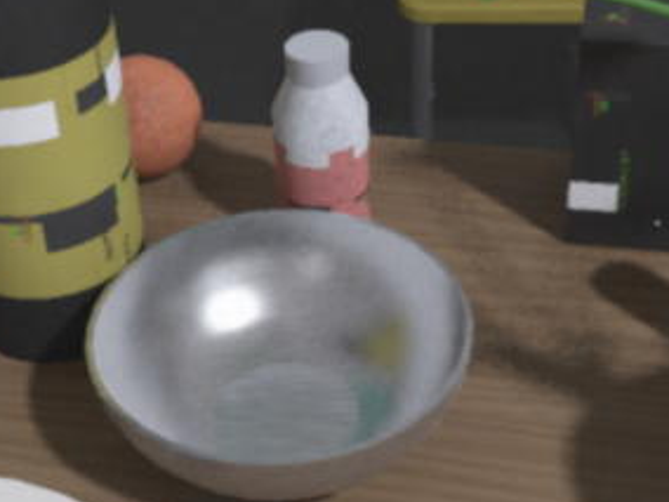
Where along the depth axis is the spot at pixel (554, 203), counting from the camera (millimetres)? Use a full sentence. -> In camera coordinates, the spot at pixel (554, 203) has a depth of 755mm.
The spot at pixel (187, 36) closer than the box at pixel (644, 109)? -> No
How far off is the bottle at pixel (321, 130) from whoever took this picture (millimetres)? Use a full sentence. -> Measured from the camera, the bottle at pixel (321, 130) is 673mm away.
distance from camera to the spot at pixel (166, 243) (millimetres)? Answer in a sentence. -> The camera's distance to the spot at pixel (166, 243) comes out to 646mm.
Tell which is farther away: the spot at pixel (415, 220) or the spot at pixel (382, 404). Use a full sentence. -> Of the spot at pixel (415, 220) and the spot at pixel (382, 404), the more distant from the viewpoint is the spot at pixel (415, 220).
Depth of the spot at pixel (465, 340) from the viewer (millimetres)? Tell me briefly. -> The spot at pixel (465, 340) sits 589mm from the camera.
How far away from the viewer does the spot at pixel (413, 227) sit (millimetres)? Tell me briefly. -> The spot at pixel (413, 227) sits 743mm from the camera.
